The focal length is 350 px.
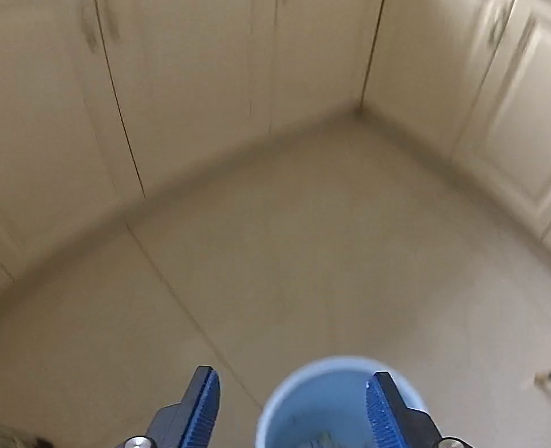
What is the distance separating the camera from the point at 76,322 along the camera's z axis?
19.31 inches

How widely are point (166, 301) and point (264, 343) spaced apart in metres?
0.161

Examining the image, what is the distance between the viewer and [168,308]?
514 millimetres

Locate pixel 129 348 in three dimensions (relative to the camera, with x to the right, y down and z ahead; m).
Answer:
(-0.212, 0.171, 0.470)

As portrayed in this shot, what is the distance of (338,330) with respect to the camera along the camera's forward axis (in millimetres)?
500

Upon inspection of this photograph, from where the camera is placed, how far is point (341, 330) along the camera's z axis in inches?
19.71

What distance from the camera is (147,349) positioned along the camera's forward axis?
471mm

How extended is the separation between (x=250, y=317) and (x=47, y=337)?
12.95 inches

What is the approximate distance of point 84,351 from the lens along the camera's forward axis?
0.461 metres

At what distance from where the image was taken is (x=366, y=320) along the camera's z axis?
512 mm

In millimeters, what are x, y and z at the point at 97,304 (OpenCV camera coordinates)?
(-279, 116, 511)

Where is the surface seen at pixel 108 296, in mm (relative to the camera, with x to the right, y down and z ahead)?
(-263, 104, 521)

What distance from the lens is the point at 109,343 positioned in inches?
18.58

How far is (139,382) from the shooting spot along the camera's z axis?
0.440 metres
